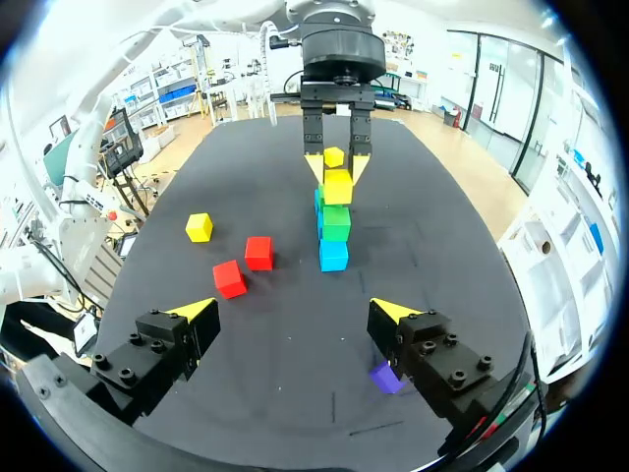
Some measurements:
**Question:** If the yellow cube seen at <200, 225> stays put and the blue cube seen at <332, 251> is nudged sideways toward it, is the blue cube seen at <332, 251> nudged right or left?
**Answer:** left

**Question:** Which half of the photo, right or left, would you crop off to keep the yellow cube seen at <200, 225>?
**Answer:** right

